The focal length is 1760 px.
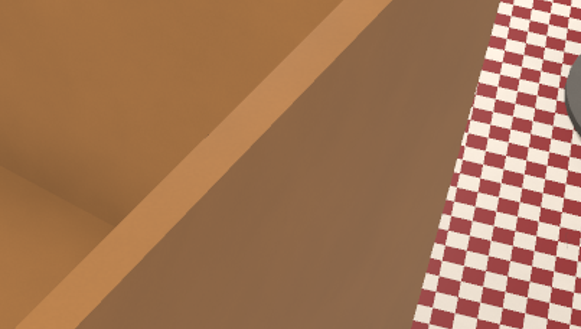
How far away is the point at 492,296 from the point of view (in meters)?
0.669

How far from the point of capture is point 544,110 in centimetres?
75.2

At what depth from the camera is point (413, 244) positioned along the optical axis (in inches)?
22.37

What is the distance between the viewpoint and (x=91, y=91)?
2.062ft

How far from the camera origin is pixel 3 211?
66.3cm
